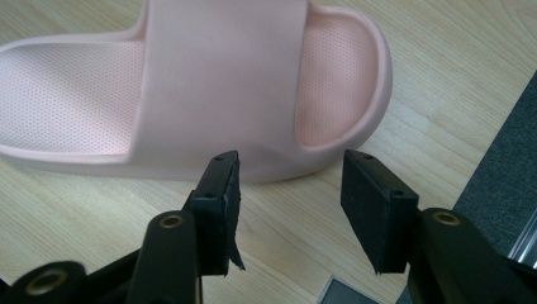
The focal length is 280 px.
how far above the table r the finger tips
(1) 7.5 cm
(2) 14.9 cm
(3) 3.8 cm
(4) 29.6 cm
1
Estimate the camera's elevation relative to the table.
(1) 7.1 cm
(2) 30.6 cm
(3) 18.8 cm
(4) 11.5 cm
3
